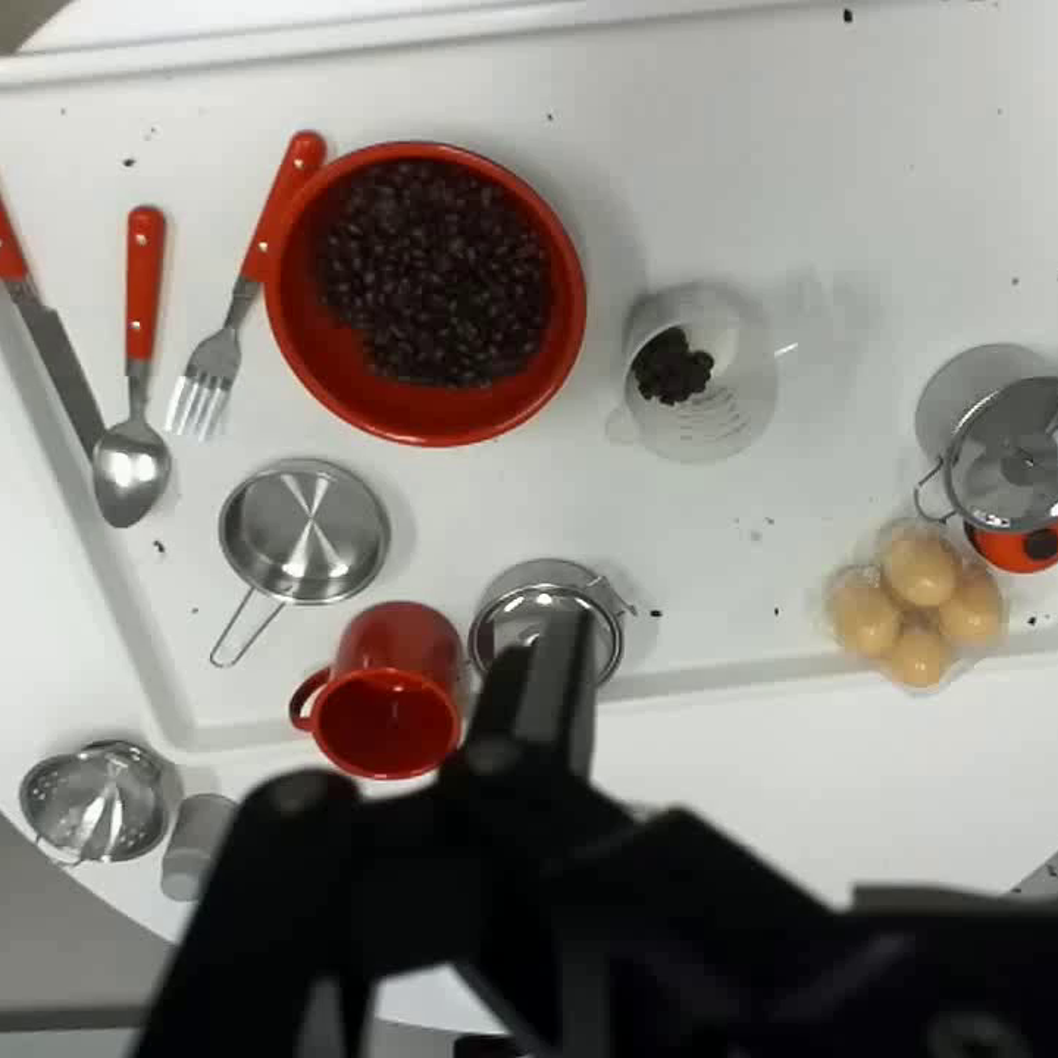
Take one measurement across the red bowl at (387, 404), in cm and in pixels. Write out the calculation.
True size ≈ 15.6 cm
Edge pixels: (324, 171), (527, 419)
Size in the image = √((527 - 324)² + (419 - 171)²) = 320 px
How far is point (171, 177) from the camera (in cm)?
56.1
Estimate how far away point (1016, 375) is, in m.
0.624
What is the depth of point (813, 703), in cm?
75.1
